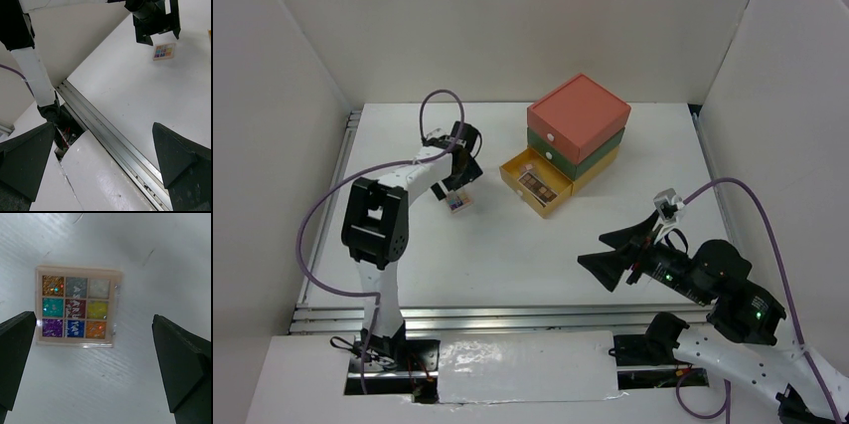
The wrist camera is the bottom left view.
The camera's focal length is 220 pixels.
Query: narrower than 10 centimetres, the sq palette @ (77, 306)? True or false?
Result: true
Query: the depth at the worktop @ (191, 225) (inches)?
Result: 7 inches
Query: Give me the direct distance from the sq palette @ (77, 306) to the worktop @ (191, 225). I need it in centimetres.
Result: 12 centimetres
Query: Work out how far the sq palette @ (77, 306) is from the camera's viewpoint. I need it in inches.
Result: 8 inches
